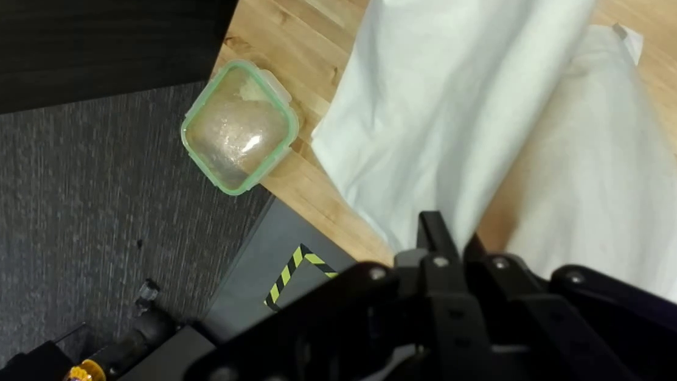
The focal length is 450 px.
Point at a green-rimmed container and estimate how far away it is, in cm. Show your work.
Position in the image: (239, 125)
Opposite edges: (202, 90), (278, 162)
Apparent size = sqrt((278 - 202)^2 + (162 - 90)^2) = 105 px
Physical size: about 16.1 cm
Depth = focal length * physical size / apparent size = 450 * 16.1 / 105 = 69.0 cm
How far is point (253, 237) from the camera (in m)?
2.215
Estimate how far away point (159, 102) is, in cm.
214.2
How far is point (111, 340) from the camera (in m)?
3.014
